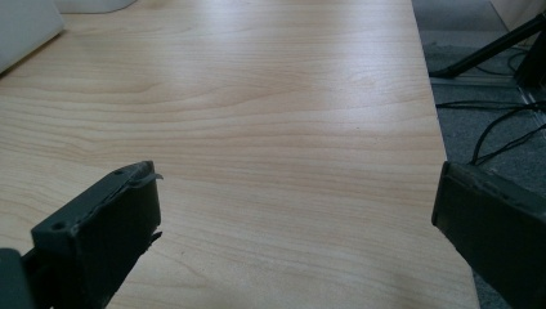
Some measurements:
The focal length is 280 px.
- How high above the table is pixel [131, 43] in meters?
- About 0.000 metres.
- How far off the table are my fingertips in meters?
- About 0.030 metres.
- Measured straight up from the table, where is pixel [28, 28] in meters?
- About 0.022 metres.
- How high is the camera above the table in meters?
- About 0.118 metres.
